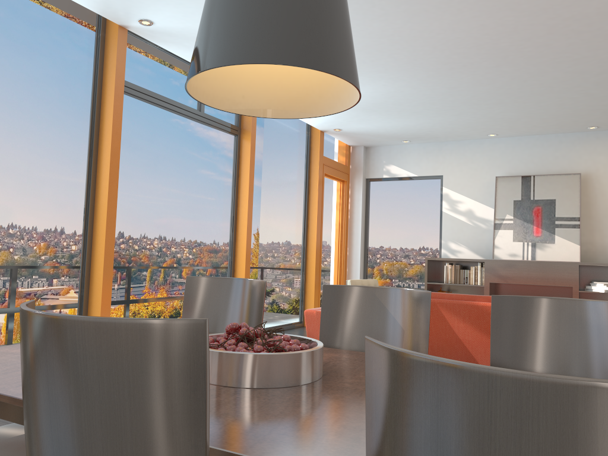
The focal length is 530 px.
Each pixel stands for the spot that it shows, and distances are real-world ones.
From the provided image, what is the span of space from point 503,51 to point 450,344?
2922mm

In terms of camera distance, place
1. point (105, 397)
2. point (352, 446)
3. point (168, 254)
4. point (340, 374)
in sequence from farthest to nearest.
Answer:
point (168, 254)
point (340, 374)
point (352, 446)
point (105, 397)

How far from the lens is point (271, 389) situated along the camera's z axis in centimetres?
146

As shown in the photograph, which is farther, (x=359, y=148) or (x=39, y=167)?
(x=359, y=148)

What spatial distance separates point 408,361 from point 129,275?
4.91 metres

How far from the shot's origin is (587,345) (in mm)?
1880

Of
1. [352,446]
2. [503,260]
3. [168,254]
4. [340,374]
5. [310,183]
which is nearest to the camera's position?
[352,446]

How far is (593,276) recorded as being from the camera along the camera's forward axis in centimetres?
765

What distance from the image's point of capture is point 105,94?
483 centimetres

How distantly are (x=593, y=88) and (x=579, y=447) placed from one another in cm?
654

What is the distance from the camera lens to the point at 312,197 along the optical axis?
8466 millimetres

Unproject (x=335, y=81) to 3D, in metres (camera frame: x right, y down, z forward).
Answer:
(0.11, -0.51, 1.88)

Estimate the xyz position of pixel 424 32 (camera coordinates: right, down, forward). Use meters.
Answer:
(1.08, -1.72, 4.74)

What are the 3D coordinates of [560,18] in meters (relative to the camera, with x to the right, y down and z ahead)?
(2.13, -1.71, 4.37)

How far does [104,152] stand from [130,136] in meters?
0.49

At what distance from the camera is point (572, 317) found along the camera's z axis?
1.93 m

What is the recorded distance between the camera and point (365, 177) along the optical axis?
961cm

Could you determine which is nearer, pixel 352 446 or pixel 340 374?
pixel 352 446

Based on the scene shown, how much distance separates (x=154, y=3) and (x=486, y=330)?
12.2ft

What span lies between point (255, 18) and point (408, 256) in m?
8.05

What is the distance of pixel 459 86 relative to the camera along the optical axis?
6.14 m

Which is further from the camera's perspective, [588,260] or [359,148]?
[359,148]

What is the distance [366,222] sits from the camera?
958 centimetres
